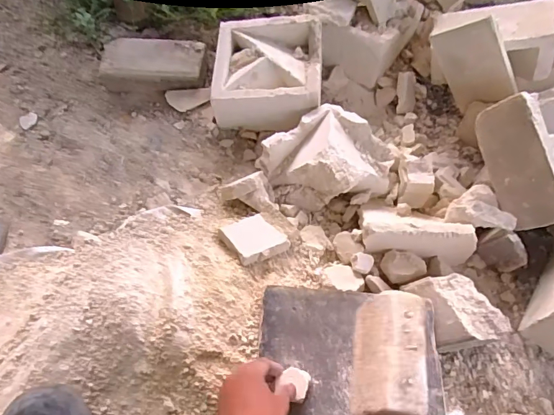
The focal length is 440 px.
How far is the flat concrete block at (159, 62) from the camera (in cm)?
94.4
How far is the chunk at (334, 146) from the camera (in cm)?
79.5
